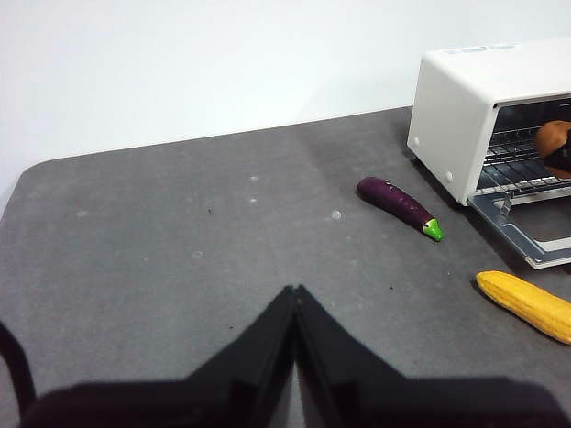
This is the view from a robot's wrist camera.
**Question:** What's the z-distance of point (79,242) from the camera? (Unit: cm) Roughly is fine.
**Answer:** Around 65 centimetres

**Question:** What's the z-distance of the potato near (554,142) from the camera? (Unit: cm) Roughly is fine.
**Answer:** Around 57 centimetres

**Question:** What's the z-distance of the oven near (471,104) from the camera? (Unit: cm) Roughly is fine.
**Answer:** Around 58 centimetres

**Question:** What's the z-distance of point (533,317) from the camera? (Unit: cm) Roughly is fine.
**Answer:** Around 48 centimetres

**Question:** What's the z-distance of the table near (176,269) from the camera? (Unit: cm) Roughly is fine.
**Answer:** Around 60 centimetres

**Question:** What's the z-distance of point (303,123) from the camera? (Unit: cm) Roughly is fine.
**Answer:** Around 94 centimetres

